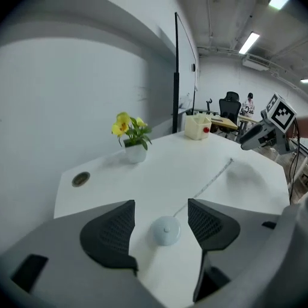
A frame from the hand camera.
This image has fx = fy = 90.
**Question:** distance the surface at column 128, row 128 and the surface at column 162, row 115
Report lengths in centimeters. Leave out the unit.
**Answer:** 103.5

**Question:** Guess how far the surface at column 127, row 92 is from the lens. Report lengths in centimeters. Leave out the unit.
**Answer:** 58.1

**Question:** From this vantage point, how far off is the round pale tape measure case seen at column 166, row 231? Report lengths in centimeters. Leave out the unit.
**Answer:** 13.3

